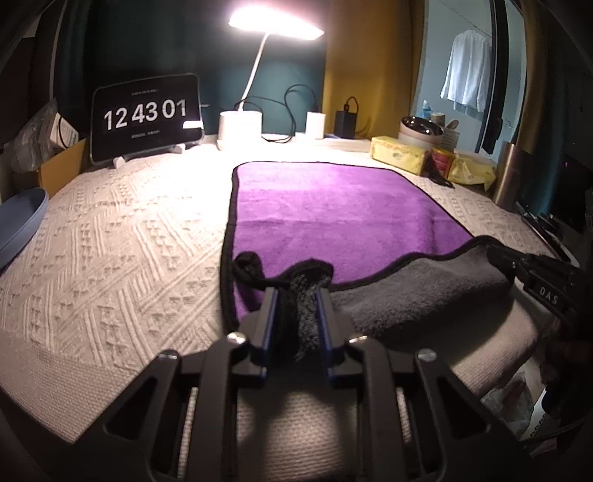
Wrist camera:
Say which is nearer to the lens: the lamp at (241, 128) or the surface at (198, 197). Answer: surface at (198, 197)
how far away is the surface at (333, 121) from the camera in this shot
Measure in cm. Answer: 53.7
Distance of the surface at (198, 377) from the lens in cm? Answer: 6.3
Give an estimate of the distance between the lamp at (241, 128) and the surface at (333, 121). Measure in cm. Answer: 25.2
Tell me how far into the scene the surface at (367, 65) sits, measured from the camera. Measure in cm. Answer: 42.5
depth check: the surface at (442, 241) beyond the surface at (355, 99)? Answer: No.
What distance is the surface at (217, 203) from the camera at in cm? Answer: 23.9
